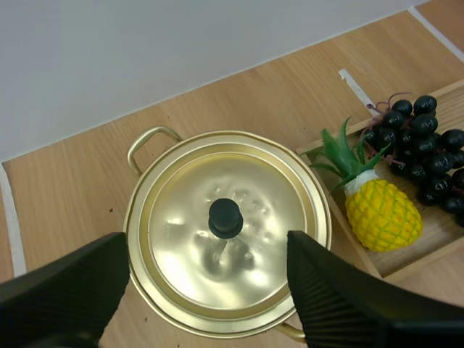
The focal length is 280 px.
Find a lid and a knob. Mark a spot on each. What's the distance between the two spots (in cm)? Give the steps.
Lid: at (240, 240), depth ~ 22.4 cm
Knob: at (225, 217), depth ~ 20.8 cm
Gap across the image ~ 2.4 cm
Depth gap = 22.4 - 20.8 = 1.6 cm
Straight-line distance = sqrt(gap across the image**2 + depth gap**2) = sqrt(2.4**2 + 1.6**2) = 2.9 cm
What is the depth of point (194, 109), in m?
0.370
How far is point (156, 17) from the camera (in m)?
0.272
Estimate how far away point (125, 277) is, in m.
0.111
